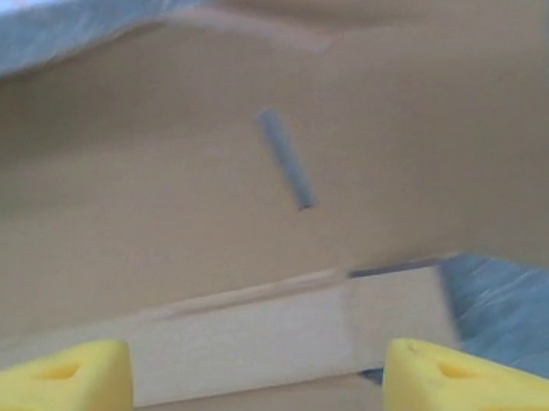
The cardboard at (135, 192): how far in front of the fingers, along the direction the hand points? Answer in a sentence.
Only counting the approach direction, the cardboard at (135, 192) is forward of the fingertip plane by 6.4 inches.
Is the cardboard at (135, 192) on the gripper's right or left side? Answer in a sentence.
In the photo, the cardboard at (135, 192) is found to the left of the gripper.
